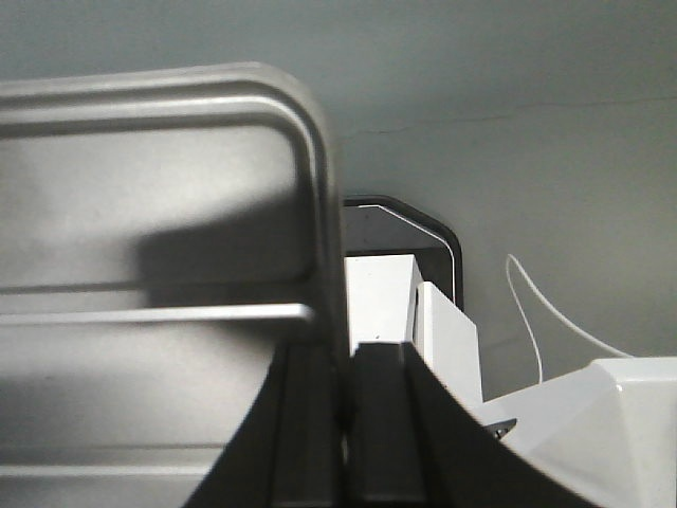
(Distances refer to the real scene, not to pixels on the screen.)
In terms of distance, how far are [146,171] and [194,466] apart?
88 millimetres

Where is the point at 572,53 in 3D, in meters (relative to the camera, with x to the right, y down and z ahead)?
(0.403, -0.314, 0.904)

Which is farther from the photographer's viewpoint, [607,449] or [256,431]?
[607,449]

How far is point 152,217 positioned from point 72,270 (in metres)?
0.028

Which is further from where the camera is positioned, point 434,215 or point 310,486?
point 434,215

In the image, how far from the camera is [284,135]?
121 millimetres

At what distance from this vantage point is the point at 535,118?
88.4 centimetres

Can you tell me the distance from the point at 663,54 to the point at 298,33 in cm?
64.0

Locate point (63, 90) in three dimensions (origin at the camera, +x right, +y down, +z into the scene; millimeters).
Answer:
(-61, -32, 117)

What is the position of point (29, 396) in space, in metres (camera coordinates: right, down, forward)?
(-0.090, 0.047, 0.153)

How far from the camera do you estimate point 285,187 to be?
12.5 cm

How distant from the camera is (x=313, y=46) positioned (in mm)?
950

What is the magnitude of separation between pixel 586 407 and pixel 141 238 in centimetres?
37.5

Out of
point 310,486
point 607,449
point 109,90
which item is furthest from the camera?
point 607,449

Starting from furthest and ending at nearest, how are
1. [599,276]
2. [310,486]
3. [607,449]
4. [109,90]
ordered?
1. [599,276]
2. [607,449]
3. [109,90]
4. [310,486]

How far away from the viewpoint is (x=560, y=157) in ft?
2.945

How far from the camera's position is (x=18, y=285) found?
5.51 inches

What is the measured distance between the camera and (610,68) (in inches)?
35.30

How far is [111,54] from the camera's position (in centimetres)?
121.0

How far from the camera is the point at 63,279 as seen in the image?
0.140 metres

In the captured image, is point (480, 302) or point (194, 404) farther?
point (480, 302)

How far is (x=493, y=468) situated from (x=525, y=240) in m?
0.908

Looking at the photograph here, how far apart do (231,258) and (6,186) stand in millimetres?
60
